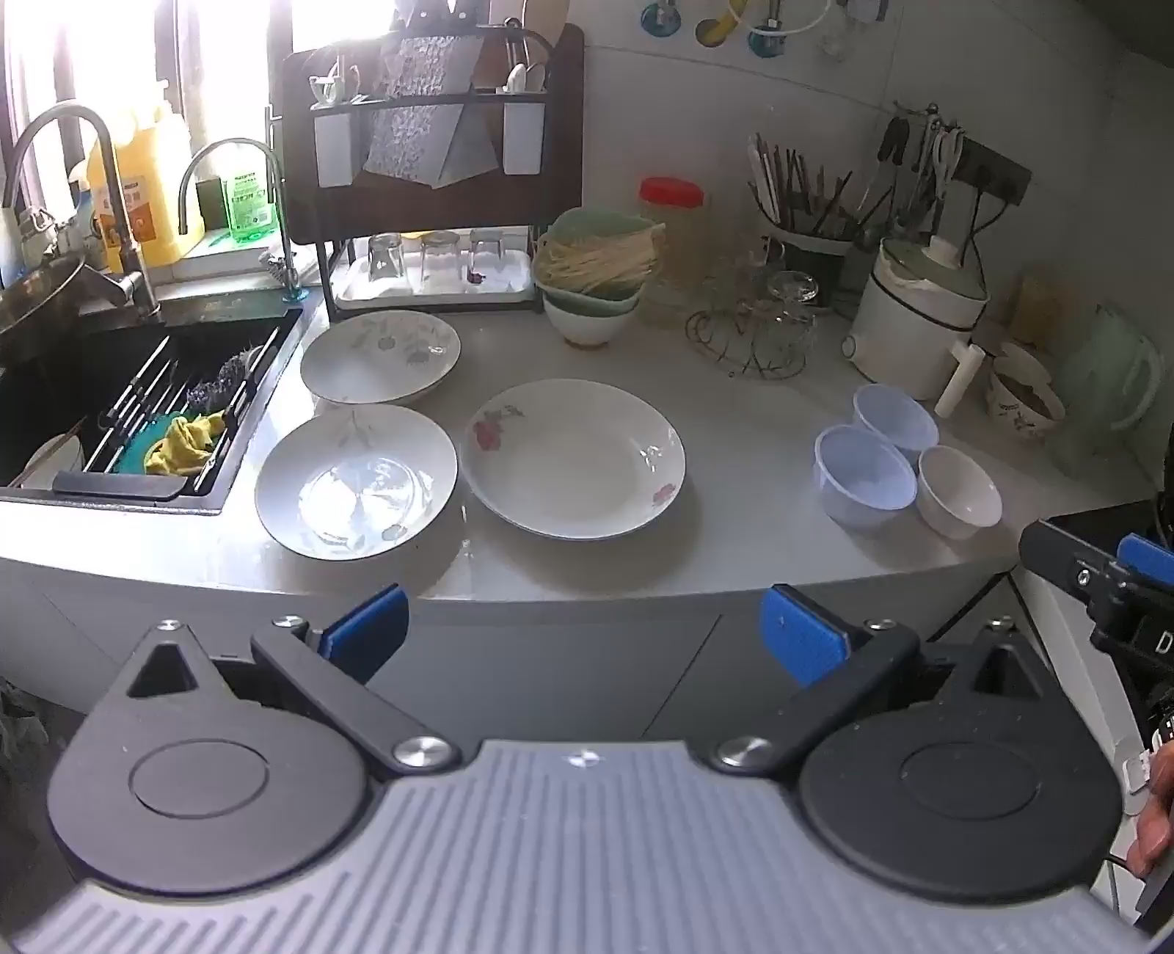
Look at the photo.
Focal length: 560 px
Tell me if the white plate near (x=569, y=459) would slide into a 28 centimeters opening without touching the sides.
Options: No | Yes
Yes

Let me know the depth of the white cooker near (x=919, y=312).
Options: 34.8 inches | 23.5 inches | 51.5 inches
23.5 inches

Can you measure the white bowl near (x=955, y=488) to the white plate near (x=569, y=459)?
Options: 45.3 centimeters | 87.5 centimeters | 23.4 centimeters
45.3 centimeters

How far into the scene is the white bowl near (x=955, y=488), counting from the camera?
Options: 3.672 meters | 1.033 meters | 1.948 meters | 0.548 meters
0.548 meters

